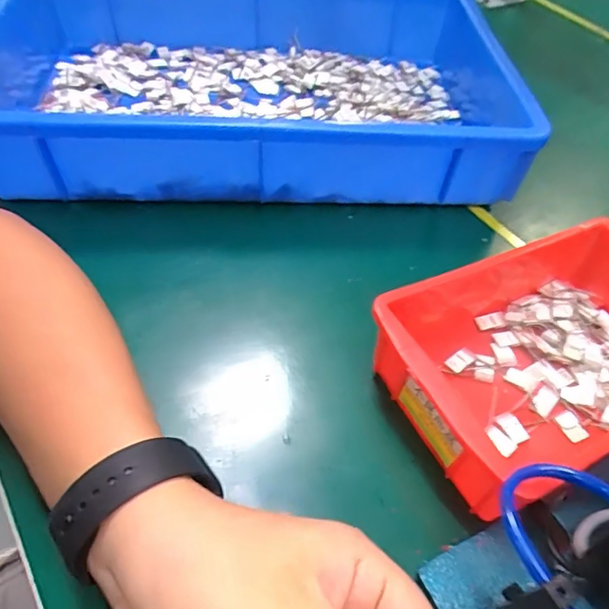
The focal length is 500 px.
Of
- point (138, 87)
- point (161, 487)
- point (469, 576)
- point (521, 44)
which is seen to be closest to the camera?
point (161, 487)

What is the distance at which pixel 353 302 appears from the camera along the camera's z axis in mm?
364

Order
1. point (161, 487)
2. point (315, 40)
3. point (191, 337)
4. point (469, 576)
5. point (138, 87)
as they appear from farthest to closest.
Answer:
point (315, 40) > point (138, 87) > point (191, 337) > point (469, 576) > point (161, 487)

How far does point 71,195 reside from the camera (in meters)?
0.40

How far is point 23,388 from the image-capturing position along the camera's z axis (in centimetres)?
23.4

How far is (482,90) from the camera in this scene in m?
0.57

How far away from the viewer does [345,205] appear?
16.91 inches

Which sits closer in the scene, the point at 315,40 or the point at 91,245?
the point at 91,245

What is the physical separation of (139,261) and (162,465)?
199 millimetres

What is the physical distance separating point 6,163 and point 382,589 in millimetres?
359

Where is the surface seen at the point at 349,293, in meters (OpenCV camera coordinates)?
(0.034, -0.007, 0.369)

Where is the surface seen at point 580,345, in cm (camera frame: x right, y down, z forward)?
(18.6, 2.8, 32.6)

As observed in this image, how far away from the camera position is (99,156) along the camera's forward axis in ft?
1.21

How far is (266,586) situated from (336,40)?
588 mm

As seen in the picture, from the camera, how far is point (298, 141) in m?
0.37

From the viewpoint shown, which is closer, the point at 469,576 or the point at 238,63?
the point at 469,576

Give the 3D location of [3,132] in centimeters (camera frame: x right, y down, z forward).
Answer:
(-19.0, -10.7, 34.5)

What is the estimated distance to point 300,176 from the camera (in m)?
0.40

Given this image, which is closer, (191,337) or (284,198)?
(191,337)

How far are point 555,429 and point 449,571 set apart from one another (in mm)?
116

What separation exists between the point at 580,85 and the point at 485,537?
0.62 meters

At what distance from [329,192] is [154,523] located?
29.9 centimetres

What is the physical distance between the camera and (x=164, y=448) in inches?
8.41
